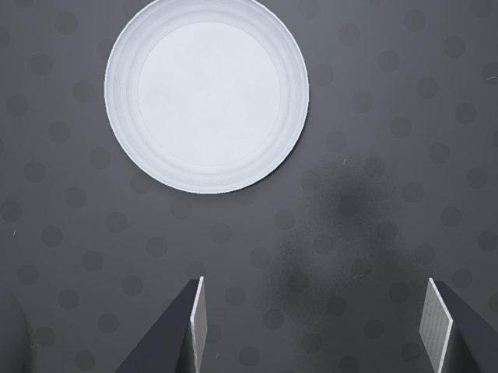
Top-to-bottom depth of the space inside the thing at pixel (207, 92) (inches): 0.5
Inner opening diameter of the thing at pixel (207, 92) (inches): 5.5
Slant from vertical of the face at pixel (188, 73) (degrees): 90
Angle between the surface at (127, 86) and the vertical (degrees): 63
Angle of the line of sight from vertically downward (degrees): 6
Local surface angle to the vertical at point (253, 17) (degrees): 60
